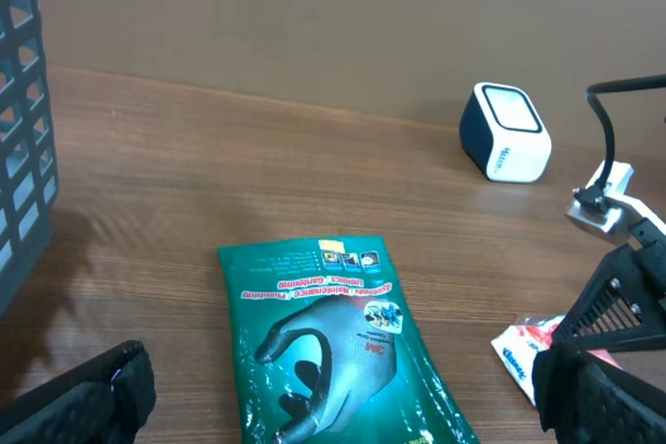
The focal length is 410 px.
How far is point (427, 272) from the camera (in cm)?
36.7
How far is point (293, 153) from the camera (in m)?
0.483
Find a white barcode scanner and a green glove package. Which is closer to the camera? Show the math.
White barcode scanner: at (502, 129), depth ≈ 50.9 cm
Green glove package: at (339, 382), depth ≈ 24.6 cm
Compare the depths: 24.6 < 50.9
Closer to the camera: green glove package
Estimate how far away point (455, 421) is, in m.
0.244
